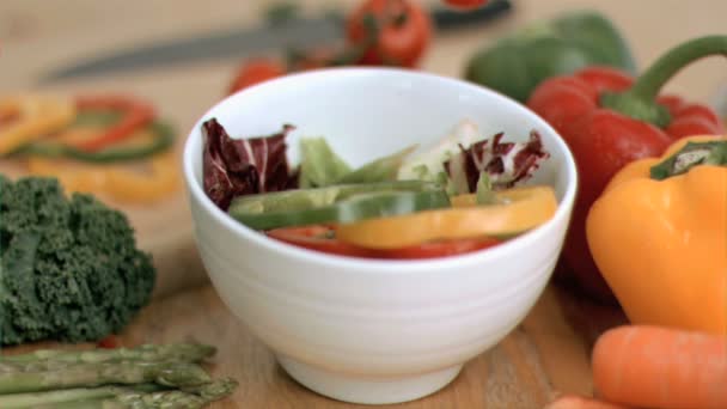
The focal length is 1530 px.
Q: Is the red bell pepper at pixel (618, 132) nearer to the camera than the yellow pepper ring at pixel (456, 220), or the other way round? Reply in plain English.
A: Looking at the yellow pepper ring at pixel (456, 220) and the red bell pepper at pixel (618, 132), what sits nearer the lens is the yellow pepper ring.
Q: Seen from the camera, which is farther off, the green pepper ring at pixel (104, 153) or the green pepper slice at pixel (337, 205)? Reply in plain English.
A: For the green pepper ring at pixel (104, 153) versus the green pepper slice at pixel (337, 205), the deeper object is the green pepper ring.
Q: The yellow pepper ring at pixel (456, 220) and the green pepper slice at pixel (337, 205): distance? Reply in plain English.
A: Measured point to point, the yellow pepper ring at pixel (456, 220) and the green pepper slice at pixel (337, 205) are 39mm apart.
